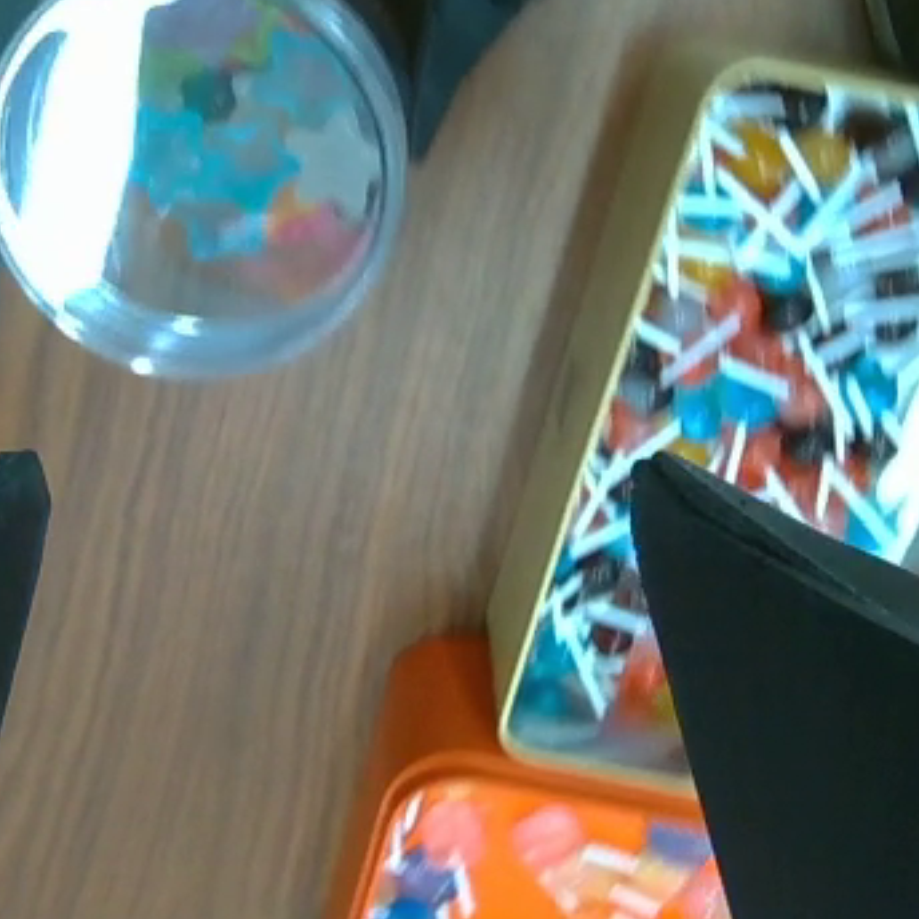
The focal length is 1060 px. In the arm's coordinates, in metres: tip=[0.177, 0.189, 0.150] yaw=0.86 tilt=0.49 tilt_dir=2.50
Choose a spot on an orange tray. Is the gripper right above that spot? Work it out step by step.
Orange tray: at (484, 864)
Going straight down, the gripper lands at: (359, 215)
Error right in the picture ≈ 0.044 m
Error up in the picture ≈ -0.227 m
Picture right, in the arm's axes = (cos(yaw), sin(yaw)) = (cos(0.86), sin(0.86)) = (0.652, 0.758)
Picture up, in the arm's axes = (-sin(yaw), cos(yaw)) = (-0.758, 0.652)
Move = error right × picture right + error up × picture up = 0.044 × (0.652, 0.758) + (-0.227) × (-0.758, 0.652) = (0.201, -0.115) m
Goal = tip + move = (0.177, 0.189) + (0.201, -0.115) = (0.378, 0.074) m
Distance to move = √(0.201² + (-0.115)²) = 0.232 m
Lined up (within 0.02 m)? 0.232 ≥ 0.02, so no
